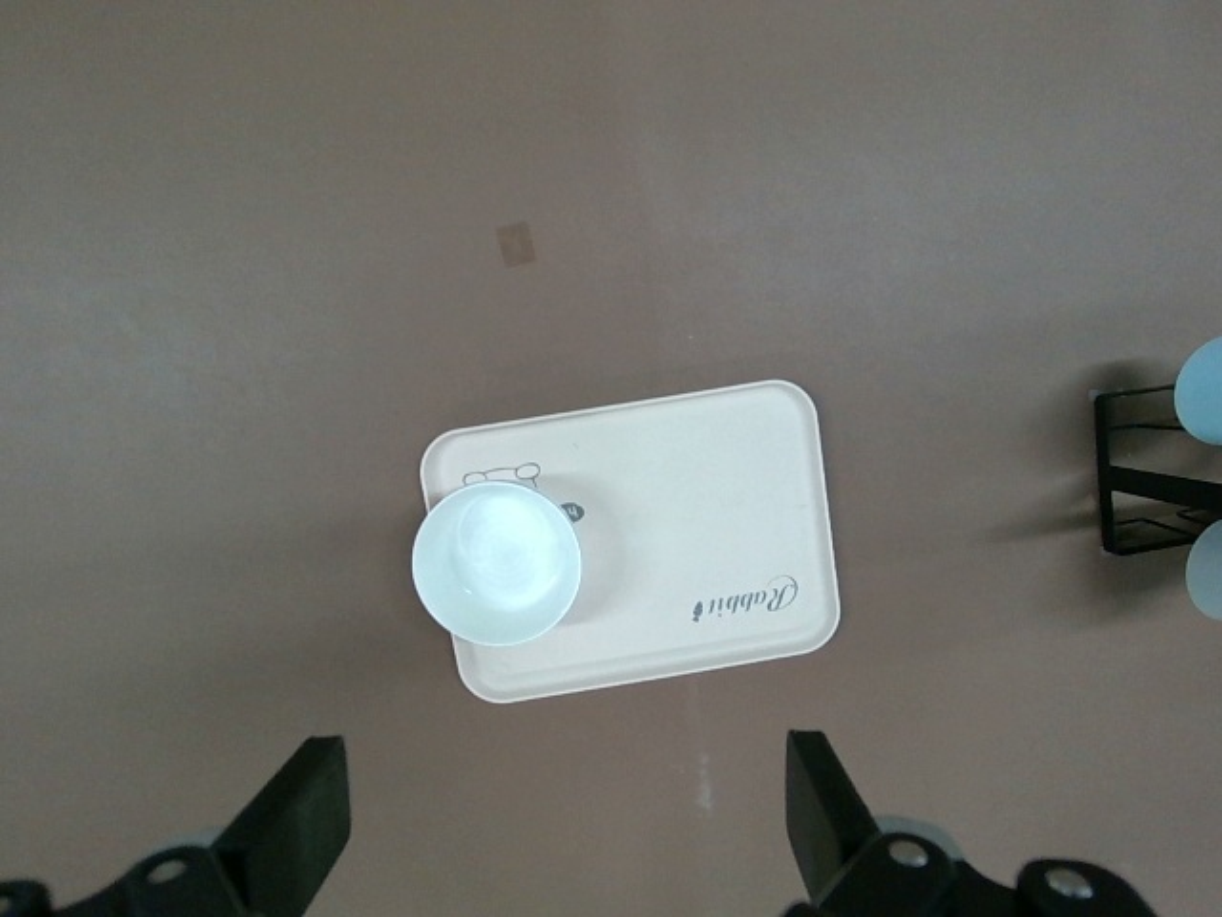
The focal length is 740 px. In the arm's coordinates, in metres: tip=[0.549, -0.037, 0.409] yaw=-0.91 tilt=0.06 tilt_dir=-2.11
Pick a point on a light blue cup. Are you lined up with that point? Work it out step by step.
Light blue cup: pixel (499, 553)
Spot straight below the gripper: (591, 469)
Offset right in the picture: about -0.071 m
Offset up in the picture: about -0.060 m
Picture right, in the arm's axes = (cos(yaw), sin(yaw)) = (cos(-0.91), sin(-0.91)) = (0.614, -0.790)
Picture up, in the arm's axes = (-sin(yaw), cos(yaw)) = (0.790, 0.614)
Move = offset right * picture right + offset up * picture up = -0.071 * (0.614, -0.790) + (-0.060) * (0.790, 0.614) = (-0.091, 0.019) m
New position = tip + move = (0.549, -0.037) + (-0.091, 0.019) = (0.458, -0.018) m
Length of the move = sqrt((-0.091)^2 + 0.019^2) = 0.093 m
Lined up (within 0.02 m)? 0.093 >= 0.02, so no
